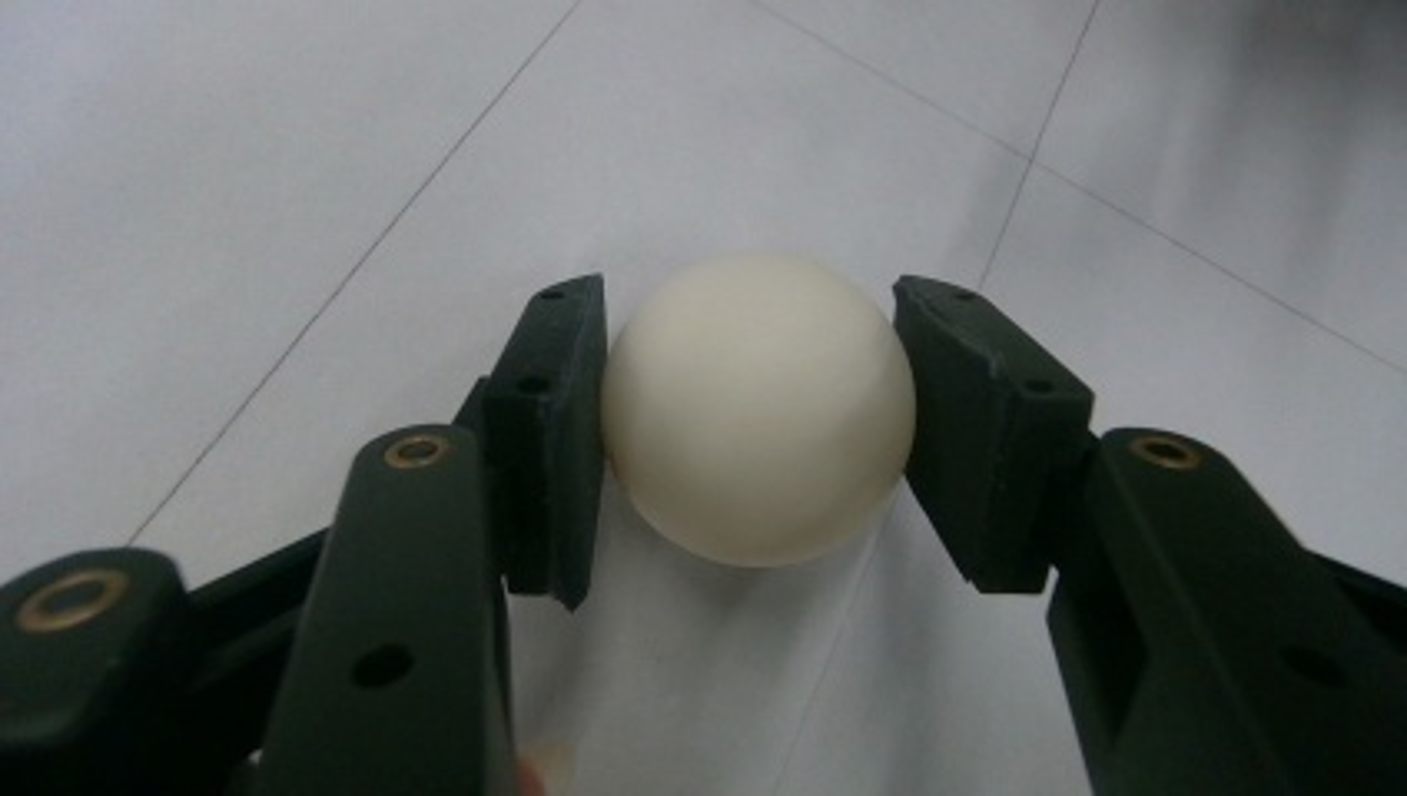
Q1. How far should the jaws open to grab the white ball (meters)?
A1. 0.04

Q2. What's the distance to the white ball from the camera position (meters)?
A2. 0.09

